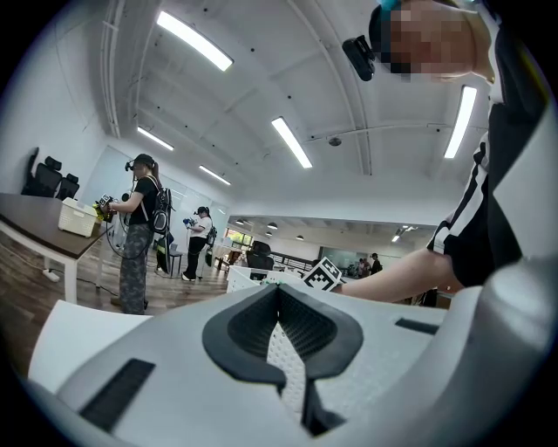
Operator: What's the as-the-crow-flies distance from the spot at (x=169, y=152) to the spot at (x=248, y=185)? Answer in m.
Robot: 3.45 metres
Operator: From the spot at (x=184, y=232), how far is the spot at (x=274, y=158)? Answer in m.
Robot: 4.30 metres
Operator: How far is the spot at (x=197, y=247) from where the picture was taken? Answer in m.
Robot: 2.39 metres
Operator: What distance is there between the spot at (x=285, y=153) and the spot at (x=197, y=247)? Answer in m.
Robot: 3.29 metres
